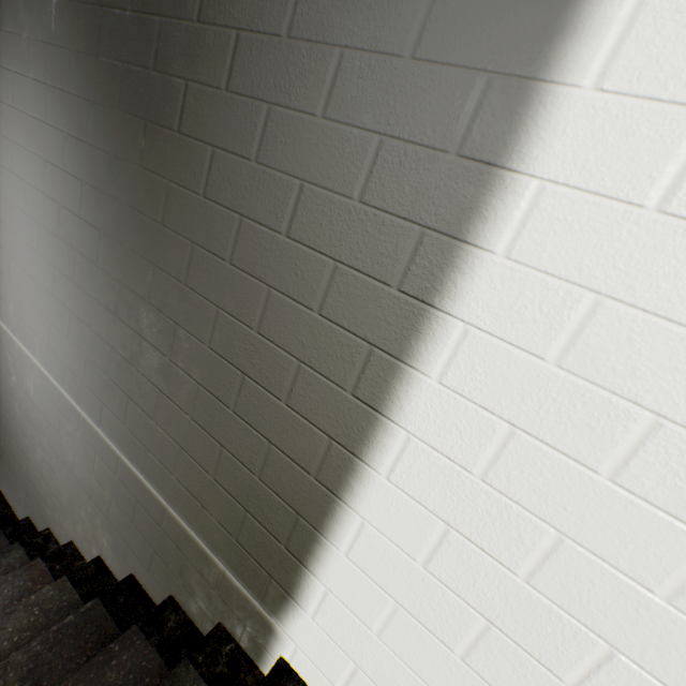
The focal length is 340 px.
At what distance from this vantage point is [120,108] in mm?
1380

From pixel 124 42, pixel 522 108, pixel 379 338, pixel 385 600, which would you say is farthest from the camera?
pixel 124 42

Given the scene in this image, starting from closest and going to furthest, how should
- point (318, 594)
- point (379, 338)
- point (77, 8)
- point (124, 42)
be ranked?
point (379, 338)
point (318, 594)
point (124, 42)
point (77, 8)

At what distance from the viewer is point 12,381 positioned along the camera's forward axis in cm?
236

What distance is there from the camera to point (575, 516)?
0.76m

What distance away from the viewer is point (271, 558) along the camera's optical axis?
1.28 meters

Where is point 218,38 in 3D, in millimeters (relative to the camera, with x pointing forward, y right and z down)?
(1087, -396, -966)

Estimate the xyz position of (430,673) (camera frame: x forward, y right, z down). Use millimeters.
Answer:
(1002, 255, 966)

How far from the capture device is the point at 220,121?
113 cm

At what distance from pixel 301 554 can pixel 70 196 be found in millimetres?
1925

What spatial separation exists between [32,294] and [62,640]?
1.78m

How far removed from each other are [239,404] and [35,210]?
5.60 feet

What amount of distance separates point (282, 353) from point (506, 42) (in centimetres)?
94

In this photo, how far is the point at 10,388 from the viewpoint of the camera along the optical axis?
7.88ft

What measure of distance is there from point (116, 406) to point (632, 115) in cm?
211

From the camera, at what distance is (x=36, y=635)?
1630 millimetres

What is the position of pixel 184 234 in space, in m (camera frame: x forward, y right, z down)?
(1.29, -0.59, -0.41)

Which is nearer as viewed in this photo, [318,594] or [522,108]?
[522,108]

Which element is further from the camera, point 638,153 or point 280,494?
point 280,494

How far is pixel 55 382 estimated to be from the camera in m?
2.02

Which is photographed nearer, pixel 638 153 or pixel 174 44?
pixel 638 153

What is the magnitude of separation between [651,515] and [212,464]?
1346 mm

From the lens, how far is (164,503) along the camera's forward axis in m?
1.60
